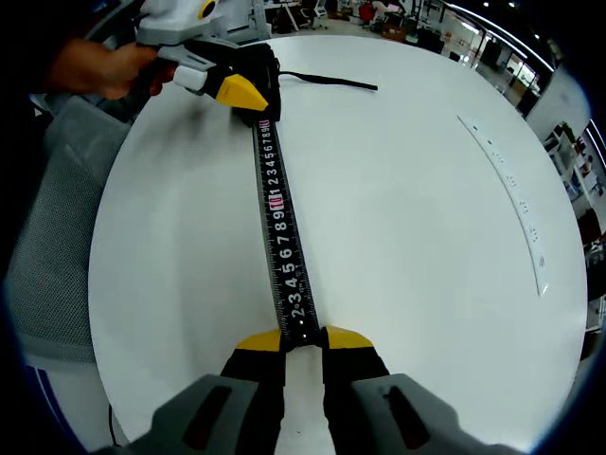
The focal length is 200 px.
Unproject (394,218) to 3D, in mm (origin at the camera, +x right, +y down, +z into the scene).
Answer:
(71, -13, 150)

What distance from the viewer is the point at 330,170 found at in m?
0.167

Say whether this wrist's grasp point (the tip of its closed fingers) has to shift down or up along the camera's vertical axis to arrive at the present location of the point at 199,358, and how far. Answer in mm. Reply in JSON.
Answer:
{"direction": "down", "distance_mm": 33}

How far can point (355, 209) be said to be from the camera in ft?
0.502

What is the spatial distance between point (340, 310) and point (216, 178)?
155 millimetres

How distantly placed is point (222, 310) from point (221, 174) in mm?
120

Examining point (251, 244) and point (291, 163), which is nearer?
point (251, 244)

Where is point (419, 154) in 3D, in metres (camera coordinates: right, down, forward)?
(0.119, -0.083, 0.174)

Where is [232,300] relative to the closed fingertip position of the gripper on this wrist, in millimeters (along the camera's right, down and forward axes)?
(-57, -15, 6)

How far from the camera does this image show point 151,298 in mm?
130

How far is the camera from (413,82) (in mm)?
239

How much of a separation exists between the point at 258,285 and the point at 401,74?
1.341 feet

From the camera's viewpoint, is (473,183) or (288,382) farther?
(473,183)

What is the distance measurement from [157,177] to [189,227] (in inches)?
3.67

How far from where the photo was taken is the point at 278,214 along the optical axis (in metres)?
0.139

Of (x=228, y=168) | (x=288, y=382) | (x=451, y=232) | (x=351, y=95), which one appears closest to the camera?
(x=288, y=382)

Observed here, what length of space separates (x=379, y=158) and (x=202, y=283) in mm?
188

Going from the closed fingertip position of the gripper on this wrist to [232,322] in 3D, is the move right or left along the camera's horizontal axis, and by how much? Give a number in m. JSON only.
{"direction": "left", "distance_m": 0.056}

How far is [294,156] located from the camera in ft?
0.568

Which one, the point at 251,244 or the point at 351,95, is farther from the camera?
the point at 351,95

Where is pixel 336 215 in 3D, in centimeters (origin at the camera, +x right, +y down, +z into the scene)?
(2.3, -1.4, 15.2)

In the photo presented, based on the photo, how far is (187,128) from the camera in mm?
203

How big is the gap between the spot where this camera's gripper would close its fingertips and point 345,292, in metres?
0.032

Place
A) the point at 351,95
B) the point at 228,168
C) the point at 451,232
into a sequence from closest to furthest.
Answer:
the point at 451,232 < the point at 228,168 < the point at 351,95

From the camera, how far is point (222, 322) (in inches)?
4.94

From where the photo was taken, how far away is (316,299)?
0.430 feet

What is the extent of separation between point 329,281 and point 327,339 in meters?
0.049
